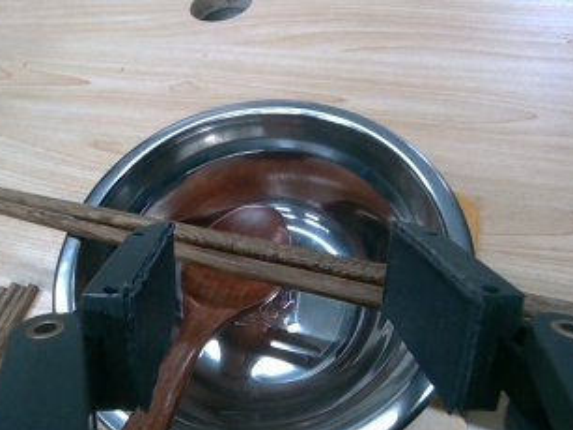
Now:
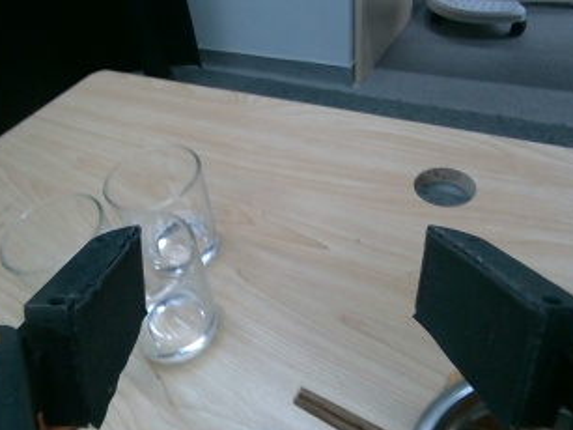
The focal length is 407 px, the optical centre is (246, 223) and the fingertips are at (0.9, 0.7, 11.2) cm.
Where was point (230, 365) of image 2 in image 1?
out of view
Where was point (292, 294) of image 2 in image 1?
[43, 133]
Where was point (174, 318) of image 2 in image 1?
out of view
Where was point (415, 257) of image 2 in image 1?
[179, 71]
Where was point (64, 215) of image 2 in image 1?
out of view
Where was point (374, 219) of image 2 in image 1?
[143, 46]
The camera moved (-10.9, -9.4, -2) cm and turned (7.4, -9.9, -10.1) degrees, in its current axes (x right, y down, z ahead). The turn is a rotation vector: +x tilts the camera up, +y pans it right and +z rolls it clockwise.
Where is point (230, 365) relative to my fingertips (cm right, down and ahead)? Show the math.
In image 1: out of view, so can't triangulate
Estimated depth ≈ 27.5 cm
Right of the camera = (x - centre x) × depth / focal length = (230 - 246) × 27.5 / 407 = -1.1 cm
Down from the camera = (y - centre y) × depth / focal length = (365 - 223) × 27.5 / 407 = 9.6 cm
Offset = (right, down, depth) - fingertips = (-1.1, 9.6, 27.5) - (0.9, 0.7, 11.2) = (-2.0, 8.9, 16.3) cm
Would closing now pinch that exact spot? no
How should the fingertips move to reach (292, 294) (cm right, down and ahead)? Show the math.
In image 1: (43, 133)
Lens distortion: small
Corrected for the turn = (43, 133) rotated by (-7.4, 9.9, 10.1) degrees = (140, 165)
Shift in x = 140 - 292 = -152 px
Pixels from centre = 140 - 246 = -106 px
Depth = (focal length × move right - pixels from centre × move ahead) / shift = (407 × (-10.9) - (-106) × (-2)) / (-152) = (-4436.3 - 212) / (-152) = -4648.3 / (-152) = 30.6 cm
Right of the camera = (x - centre x) × depth / focal length = (292 - 246) × 30.6 / 407 = 3.5 cm
Down from the camera = (y - centre y) × depth / focal length = (294 - 223) × 30.6 / 407 = 5.3 cm
Offset = (right, down, depth) - fingertips = (3.5, 5.3, 30.6) - (0.9, 0.7, 11.2) = (2.6, 4.6, 19.4) cm
Would closing now pinch that exact spot? no
